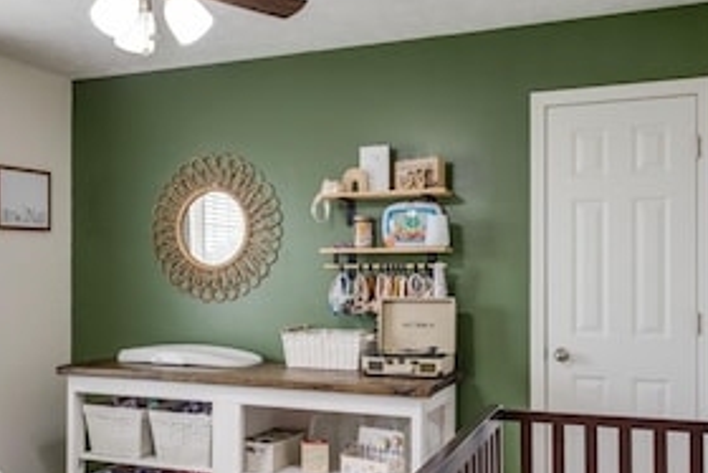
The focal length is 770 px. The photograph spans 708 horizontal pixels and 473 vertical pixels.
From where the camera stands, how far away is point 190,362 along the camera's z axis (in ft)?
11.9

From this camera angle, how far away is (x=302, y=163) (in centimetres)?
388

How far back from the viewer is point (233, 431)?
3.28 meters

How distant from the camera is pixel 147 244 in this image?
420 centimetres

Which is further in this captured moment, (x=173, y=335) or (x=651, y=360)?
(x=173, y=335)

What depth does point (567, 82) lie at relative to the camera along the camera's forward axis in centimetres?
350

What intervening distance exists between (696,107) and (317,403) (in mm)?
1982

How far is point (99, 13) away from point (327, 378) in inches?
70.4

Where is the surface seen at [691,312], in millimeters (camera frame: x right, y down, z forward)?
(1372, 319, 3265)

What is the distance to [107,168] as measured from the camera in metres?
4.30

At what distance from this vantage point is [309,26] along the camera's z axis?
3529mm

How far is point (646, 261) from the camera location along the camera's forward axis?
11.0 ft

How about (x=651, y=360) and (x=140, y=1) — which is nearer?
(x=140, y=1)

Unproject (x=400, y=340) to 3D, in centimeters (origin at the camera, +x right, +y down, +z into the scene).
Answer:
(20, 47, 344)

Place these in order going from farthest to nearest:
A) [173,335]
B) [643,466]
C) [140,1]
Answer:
[173,335], [643,466], [140,1]

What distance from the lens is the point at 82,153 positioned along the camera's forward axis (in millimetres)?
4370

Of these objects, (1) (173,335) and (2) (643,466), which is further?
(1) (173,335)

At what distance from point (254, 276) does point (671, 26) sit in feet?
7.24

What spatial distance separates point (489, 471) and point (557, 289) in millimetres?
1452

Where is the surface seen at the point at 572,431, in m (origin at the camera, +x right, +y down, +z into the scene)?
(0.89, 0.81, 3.20)

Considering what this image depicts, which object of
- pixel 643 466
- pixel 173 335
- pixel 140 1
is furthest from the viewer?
pixel 173 335

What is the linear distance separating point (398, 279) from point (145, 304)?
149 centimetres

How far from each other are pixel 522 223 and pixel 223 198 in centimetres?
154
